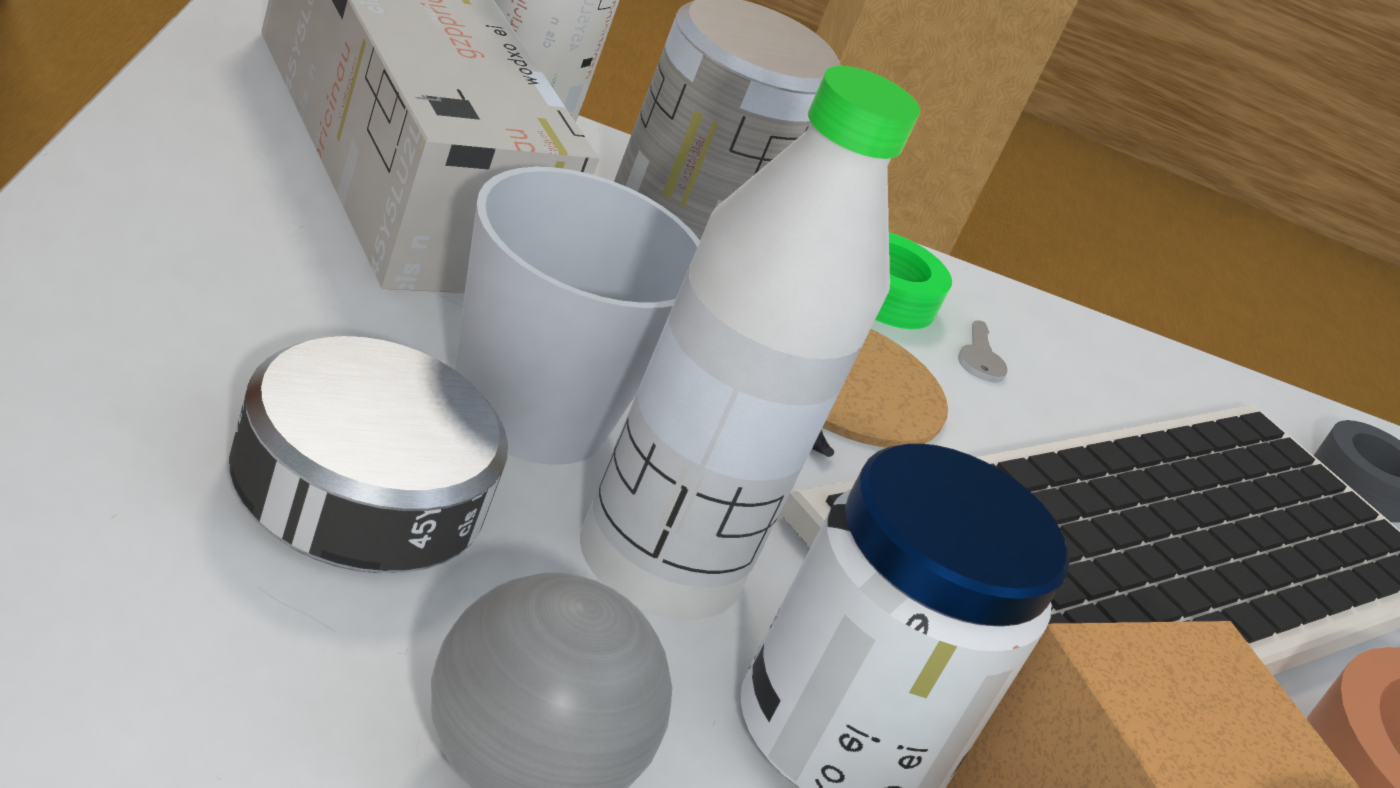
**Question:** What's the length of the vector from the spot at 370,460 to the can at 366,454? Reply in plain English.
**Answer:** The segment joining the spot at 370,460 and the can at 366,454 has a length of 0.3 centimeters.

**Question:** Tell me the distance between the camera and the can at 366,454. Reply in plain English.
**Answer:** In this image, the depth of the can at 366,454 is roughly 54.2 centimeters.

**Question:** I'm trying to figure out if the ball at 551,687 or the cup at 558,331 is closer to the camera. Which? Reply in plain English.
**Answer:** Of the ball at 551,687 and the cup at 558,331, the shallower in depth is the ball.

**Question:** How far apart, point to point, are the cup at 558,331 and the spot at 609,394? Reply in plain English.
**Answer:** The straight-line distance between the cup at 558,331 and the spot at 609,394 is 3.7 centimeters.

**Question:** In this picture, how far from the camera is the spot at 1388,471? Reply in plain English.
**Answer:** The spot at 1388,471 has a depth from the camera of 84.4 centimeters.

**Question:** I need to know: is the spot at 609,394 over 120 centimeters from the camera?
**Answer:** No.

**Question:** How far off is the spot at 501,292 from whoever took this picture? Reply in plain English.
**Answer:** The estimated depth of the spot at 501,292 from the camera is 58.7 centimeters.

